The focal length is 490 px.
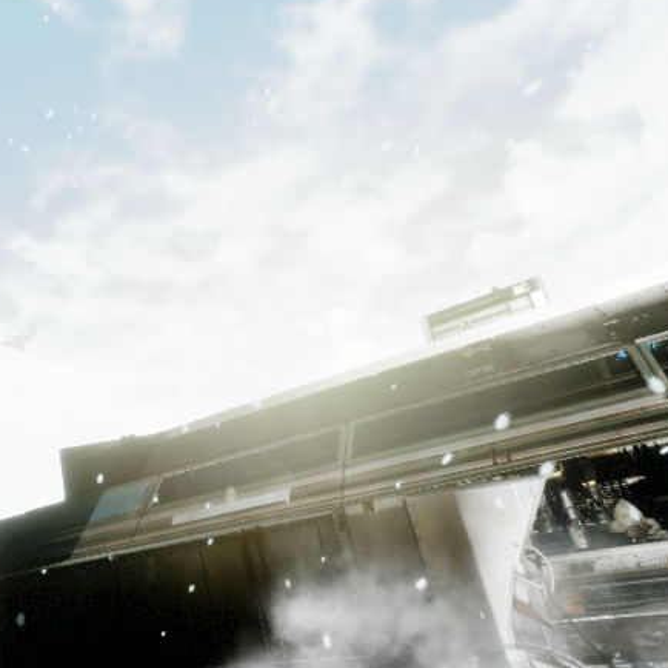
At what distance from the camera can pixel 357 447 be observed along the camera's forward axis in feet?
43.9

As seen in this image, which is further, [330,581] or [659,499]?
[659,499]

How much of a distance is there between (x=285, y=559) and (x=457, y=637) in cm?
204

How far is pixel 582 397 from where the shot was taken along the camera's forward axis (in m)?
11.6

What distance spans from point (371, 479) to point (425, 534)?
106cm

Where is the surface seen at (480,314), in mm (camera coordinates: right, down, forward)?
(3123, -432, 10973)

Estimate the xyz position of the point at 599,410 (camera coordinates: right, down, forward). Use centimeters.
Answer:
(272, 78, 542)

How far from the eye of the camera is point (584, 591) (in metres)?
10.0

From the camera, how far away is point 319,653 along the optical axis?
19.1ft

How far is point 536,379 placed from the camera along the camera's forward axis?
11.4m

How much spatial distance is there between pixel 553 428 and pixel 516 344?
7.69 ft

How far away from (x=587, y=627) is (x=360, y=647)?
16.6 feet

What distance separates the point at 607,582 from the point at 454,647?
6658 millimetres

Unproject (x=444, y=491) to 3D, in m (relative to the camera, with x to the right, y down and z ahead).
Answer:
(1.06, 1.56, 5.14)

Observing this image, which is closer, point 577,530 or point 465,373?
point 465,373

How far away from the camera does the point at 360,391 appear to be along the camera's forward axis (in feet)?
28.1

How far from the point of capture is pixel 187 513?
7.29 meters

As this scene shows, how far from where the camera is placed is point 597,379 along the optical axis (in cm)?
1123

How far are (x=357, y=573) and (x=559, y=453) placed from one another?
2630 millimetres

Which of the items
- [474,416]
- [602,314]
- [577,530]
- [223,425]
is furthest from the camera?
[474,416]

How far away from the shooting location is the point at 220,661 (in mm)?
6320

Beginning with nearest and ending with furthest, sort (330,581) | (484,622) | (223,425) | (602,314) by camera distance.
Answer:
(484,622), (330,581), (602,314), (223,425)
